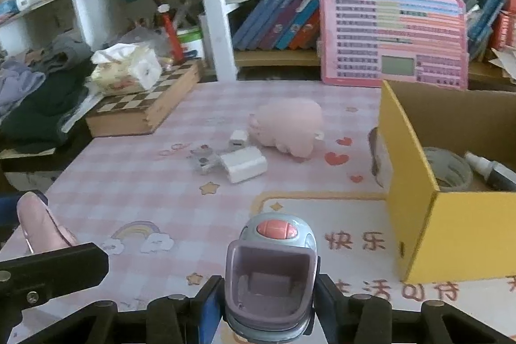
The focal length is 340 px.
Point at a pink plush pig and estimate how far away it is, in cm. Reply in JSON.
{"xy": [289, 125], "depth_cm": 43.6}
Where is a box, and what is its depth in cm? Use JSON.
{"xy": [456, 235], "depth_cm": 24.5}
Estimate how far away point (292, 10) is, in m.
0.660
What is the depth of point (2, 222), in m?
0.145
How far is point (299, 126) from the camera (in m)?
0.428
